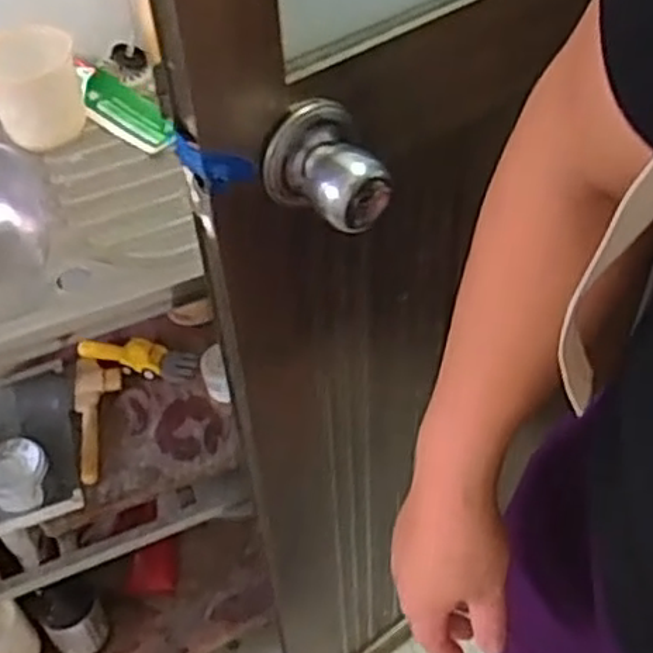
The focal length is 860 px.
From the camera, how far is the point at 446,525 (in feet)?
1.562

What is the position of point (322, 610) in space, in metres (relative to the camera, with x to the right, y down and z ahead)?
(-0.005, 0.382, 1.159)

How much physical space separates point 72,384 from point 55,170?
1.036 ft

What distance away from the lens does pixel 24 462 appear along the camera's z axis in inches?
38.34

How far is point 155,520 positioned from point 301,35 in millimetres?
570

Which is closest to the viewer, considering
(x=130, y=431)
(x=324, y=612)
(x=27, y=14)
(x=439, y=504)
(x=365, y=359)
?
(x=439, y=504)

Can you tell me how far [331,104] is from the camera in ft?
1.716

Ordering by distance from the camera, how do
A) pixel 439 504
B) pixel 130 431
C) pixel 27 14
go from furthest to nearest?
pixel 130 431 → pixel 27 14 → pixel 439 504

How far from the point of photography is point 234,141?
56.4 centimetres

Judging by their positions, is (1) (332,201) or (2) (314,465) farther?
(2) (314,465)

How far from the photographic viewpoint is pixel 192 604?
1.164 m

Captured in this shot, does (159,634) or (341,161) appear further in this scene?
(159,634)

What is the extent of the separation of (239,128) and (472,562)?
1.005 ft

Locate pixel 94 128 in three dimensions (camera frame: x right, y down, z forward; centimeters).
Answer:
(-25.0, -21.3, 92.0)

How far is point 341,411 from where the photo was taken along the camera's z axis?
2.871 feet

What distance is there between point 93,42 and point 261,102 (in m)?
0.507

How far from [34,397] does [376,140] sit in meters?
0.700

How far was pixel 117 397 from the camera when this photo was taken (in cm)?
108.5

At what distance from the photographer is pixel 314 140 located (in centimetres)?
52.7

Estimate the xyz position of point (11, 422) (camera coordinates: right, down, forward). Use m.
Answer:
(-0.397, 0.122, 1.083)

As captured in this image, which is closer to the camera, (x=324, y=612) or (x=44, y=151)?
(x=44, y=151)

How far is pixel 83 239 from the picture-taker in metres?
0.792

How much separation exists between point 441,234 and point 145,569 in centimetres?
68.6
